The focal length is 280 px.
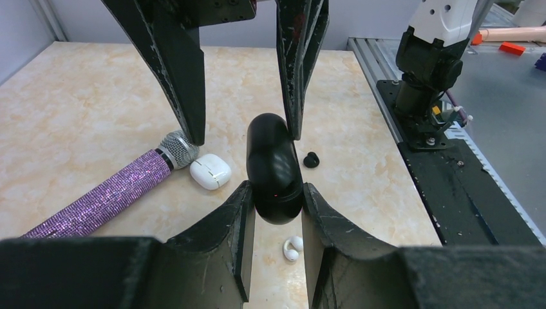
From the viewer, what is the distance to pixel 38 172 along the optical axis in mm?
376

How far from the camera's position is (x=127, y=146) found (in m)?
0.419

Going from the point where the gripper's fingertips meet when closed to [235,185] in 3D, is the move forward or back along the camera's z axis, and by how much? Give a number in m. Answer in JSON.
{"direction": "forward", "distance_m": 0.229}

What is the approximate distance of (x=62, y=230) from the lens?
0.932 feet

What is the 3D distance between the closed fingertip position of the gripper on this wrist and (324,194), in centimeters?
23.7

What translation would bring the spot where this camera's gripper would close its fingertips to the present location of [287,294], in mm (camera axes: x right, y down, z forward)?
(10, 124, 135)

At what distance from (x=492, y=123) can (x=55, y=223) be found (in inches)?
26.14

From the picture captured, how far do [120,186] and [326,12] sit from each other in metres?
0.292

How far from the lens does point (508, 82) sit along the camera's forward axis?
602mm

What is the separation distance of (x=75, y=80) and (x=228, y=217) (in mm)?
598

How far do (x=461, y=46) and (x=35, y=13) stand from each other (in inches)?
33.72

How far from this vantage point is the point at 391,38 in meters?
0.730

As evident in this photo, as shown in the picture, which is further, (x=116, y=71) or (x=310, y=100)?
(x=116, y=71)

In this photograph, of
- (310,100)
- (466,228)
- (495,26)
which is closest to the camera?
(466,228)

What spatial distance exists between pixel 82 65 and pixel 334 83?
0.527m

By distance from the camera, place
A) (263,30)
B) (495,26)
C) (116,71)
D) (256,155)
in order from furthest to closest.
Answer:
(495,26), (263,30), (116,71), (256,155)

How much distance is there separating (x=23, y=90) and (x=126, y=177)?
364 mm

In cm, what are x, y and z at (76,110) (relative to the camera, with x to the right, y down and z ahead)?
(-34.5, -7.6, 47.2)

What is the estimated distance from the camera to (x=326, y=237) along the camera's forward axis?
87 millimetres

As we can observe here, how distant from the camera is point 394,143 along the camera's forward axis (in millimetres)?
453

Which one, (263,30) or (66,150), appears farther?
(263,30)

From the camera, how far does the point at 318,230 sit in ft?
0.325

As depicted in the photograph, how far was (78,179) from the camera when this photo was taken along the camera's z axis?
371 millimetres

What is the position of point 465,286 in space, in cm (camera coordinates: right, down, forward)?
(2.2, 1.5, 3.2)

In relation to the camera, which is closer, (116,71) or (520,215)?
(520,215)

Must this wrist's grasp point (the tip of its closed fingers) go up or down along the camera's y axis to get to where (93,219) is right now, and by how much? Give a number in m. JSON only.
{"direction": "down", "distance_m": 0.052}

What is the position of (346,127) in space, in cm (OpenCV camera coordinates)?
(11.7, -4.5, 47.4)
